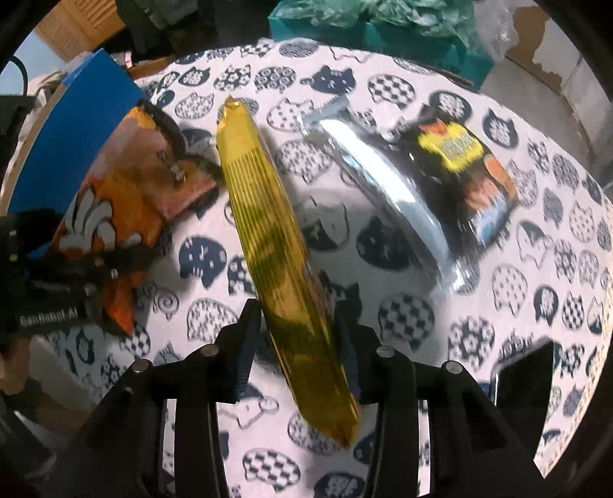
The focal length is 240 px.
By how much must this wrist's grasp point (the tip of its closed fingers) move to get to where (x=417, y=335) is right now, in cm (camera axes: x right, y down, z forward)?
(7.7, 2.0, 0.2)

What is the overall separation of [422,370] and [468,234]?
3.07 inches

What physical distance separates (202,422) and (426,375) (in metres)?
0.071

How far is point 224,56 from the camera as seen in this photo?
0.627 feet

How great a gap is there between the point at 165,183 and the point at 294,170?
3.63 inches

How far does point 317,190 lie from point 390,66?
0.455 feet

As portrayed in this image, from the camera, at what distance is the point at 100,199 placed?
0.105m

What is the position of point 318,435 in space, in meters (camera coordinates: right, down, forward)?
(0.014, 0.123, 0.119)

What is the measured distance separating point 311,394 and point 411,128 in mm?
153

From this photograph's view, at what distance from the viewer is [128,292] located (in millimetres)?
144

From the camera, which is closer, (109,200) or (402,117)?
(109,200)

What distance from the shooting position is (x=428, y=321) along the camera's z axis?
132 millimetres

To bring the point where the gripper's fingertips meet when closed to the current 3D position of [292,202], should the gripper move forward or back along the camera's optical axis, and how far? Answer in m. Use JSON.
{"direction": "forward", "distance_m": 0.034}

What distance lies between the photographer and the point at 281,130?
0.174 meters

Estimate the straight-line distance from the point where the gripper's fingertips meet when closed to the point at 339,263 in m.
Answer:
0.043

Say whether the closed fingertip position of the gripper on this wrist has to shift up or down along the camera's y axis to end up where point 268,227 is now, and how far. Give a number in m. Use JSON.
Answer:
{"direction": "up", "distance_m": 0.046}

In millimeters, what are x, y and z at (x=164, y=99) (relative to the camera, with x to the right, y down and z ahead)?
(-144, -162, 189)

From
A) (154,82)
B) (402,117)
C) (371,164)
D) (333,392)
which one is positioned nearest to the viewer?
(333,392)

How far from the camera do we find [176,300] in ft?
0.521

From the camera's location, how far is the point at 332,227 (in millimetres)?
156

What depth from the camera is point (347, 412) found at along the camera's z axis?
9.5 cm

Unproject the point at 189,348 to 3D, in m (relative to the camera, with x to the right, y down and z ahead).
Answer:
(-0.079, 0.073, 0.149)

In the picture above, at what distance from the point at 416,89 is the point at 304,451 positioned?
0.945 ft

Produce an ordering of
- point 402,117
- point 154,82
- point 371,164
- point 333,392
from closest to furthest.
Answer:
1. point 333,392
2. point 371,164
3. point 402,117
4. point 154,82

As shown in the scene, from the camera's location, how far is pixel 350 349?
0.271 ft

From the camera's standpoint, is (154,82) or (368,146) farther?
(154,82)
